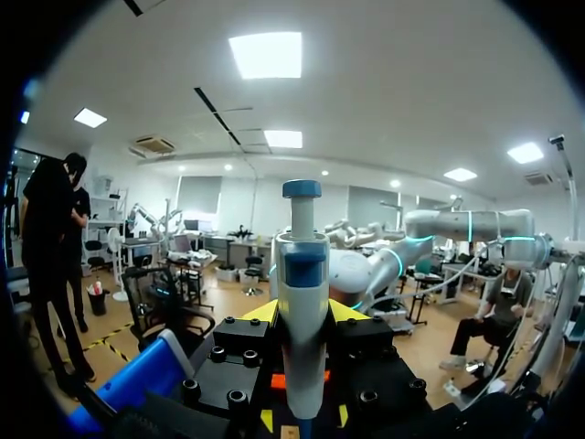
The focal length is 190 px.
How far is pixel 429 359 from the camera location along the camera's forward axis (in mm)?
1320

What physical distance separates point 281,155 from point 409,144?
2.39 meters

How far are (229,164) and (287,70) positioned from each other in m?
3.13

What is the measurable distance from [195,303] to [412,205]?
6.22m

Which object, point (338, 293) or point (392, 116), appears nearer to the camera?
point (338, 293)

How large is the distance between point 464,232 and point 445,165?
360.2 centimetres

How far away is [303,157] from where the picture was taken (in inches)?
144.70

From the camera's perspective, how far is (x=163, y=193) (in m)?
4.71

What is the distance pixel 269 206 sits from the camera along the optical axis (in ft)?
16.73

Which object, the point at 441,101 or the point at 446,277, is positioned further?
the point at 446,277

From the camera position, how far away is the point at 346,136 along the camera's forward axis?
272.9cm

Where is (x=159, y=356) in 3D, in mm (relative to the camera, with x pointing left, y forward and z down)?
(185, 159, 166)

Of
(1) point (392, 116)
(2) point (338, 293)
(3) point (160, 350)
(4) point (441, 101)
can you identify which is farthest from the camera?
(1) point (392, 116)

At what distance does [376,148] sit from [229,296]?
3.46 meters

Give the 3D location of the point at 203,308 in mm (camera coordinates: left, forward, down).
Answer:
(1308, 2192, 1062)

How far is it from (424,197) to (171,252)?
21.566 ft

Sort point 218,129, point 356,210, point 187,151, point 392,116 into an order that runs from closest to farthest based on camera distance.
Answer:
point 392,116 → point 218,129 → point 187,151 → point 356,210

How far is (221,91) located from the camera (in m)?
1.62

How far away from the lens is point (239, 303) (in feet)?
8.63

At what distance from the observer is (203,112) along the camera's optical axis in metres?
2.02

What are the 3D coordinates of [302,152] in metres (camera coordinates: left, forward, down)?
(-0.008, 3.570, -1.487)

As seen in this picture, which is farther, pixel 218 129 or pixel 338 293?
pixel 218 129

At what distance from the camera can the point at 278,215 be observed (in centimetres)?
509.8
